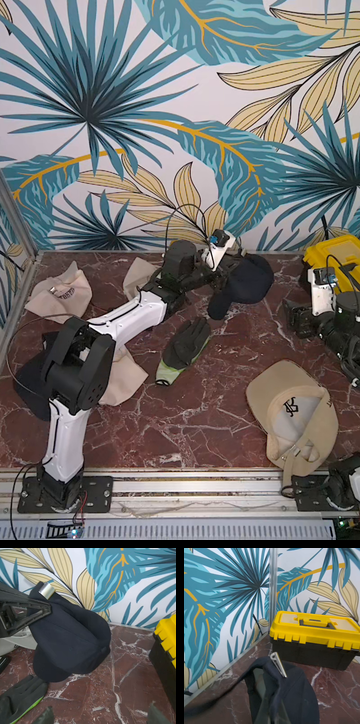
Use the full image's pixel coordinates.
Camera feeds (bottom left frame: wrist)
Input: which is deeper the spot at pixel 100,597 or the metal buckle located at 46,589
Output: spot at pixel 100,597
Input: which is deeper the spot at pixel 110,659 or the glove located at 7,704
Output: spot at pixel 110,659
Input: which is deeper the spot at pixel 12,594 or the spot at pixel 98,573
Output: spot at pixel 98,573
